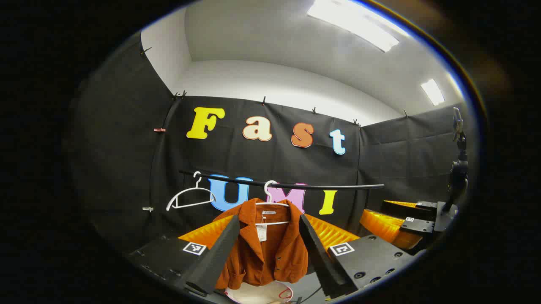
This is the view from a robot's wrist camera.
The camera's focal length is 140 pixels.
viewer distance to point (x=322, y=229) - 0.102 metres
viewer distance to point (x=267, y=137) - 1.063 metres
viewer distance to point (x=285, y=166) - 1.023 metres
